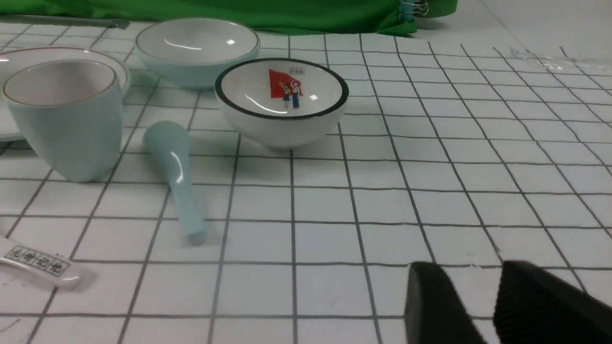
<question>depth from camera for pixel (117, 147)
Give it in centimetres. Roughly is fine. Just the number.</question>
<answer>34</answer>
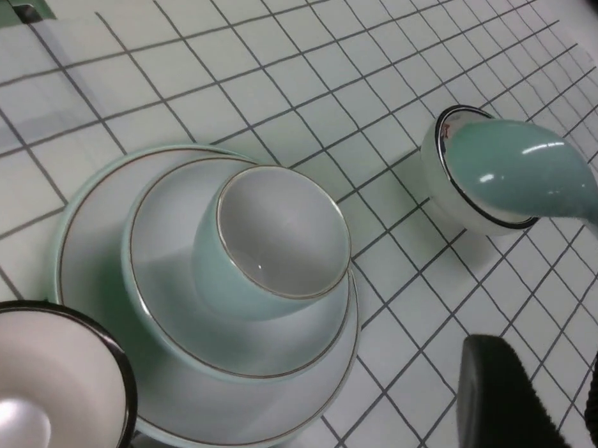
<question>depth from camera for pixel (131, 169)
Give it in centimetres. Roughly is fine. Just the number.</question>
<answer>33</answer>
